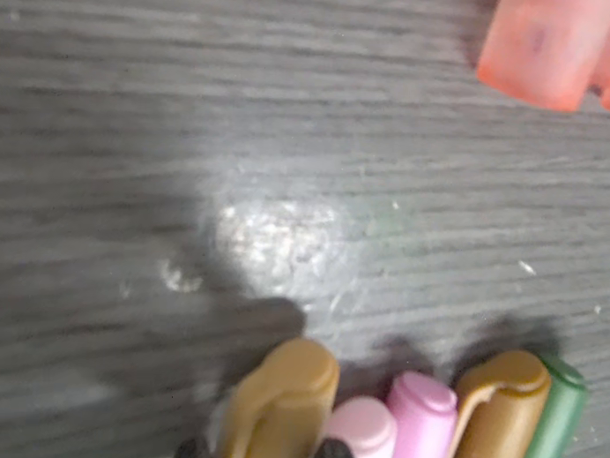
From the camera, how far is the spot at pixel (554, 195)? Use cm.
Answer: 11.7
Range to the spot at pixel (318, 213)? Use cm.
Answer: 9.4
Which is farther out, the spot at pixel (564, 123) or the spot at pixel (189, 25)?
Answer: spot at pixel (564, 123)
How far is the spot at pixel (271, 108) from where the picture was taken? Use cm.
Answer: 8.1
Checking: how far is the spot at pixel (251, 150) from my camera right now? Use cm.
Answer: 8.3
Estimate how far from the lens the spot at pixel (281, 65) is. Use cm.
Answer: 7.8
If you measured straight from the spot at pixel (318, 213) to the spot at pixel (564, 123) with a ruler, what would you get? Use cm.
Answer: 4.9
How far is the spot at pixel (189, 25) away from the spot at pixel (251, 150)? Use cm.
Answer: 1.9
